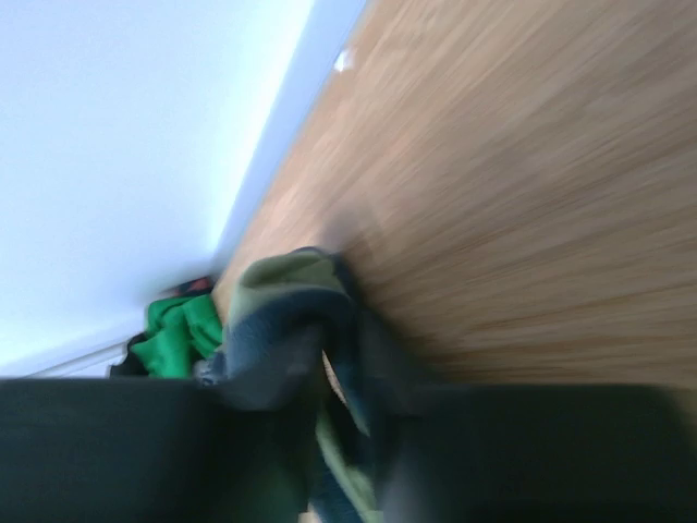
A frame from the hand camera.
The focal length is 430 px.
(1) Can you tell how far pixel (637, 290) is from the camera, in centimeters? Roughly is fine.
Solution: That's 7 cm.
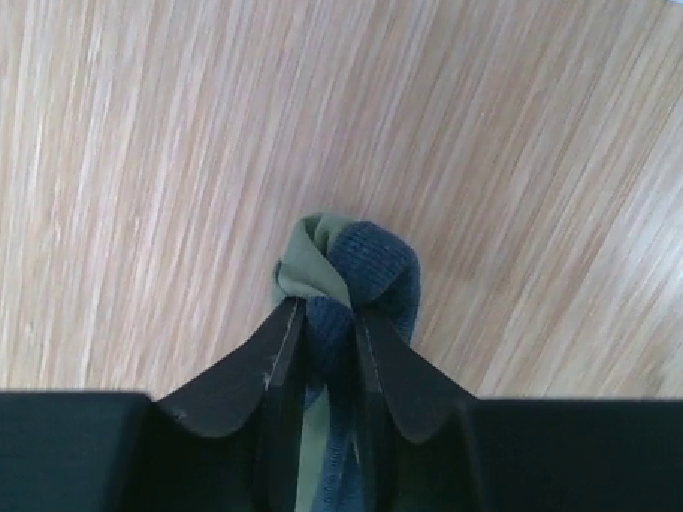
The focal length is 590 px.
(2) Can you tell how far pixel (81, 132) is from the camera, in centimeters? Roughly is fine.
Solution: That's 20 cm.
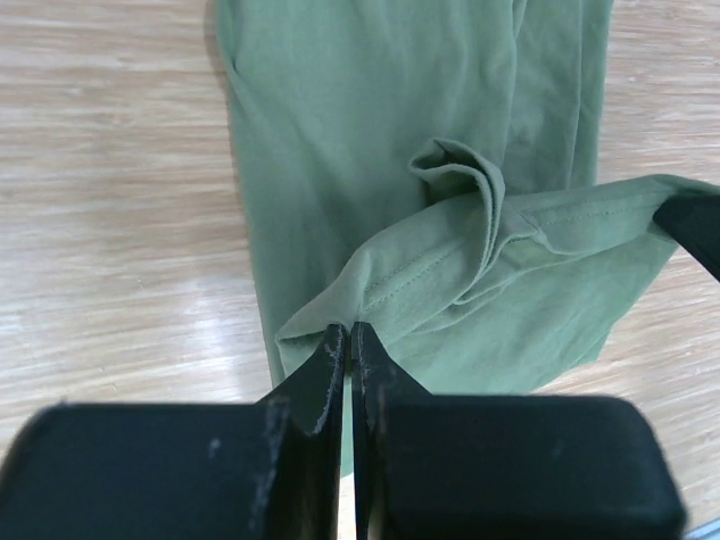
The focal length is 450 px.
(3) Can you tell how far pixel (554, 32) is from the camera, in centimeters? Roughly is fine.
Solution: That's 24 cm.
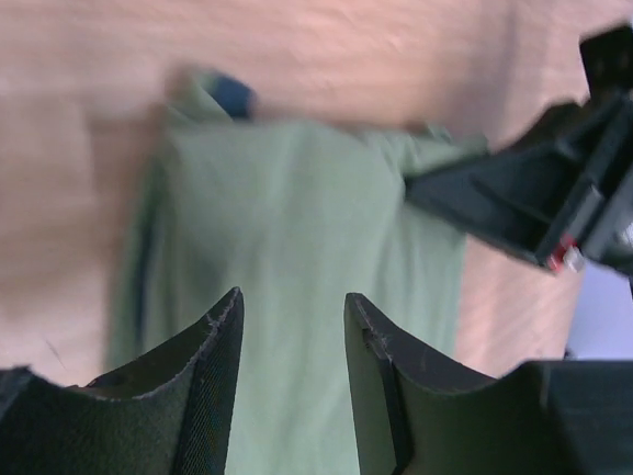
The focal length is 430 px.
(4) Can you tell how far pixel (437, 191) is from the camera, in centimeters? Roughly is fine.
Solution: That's 24 cm.
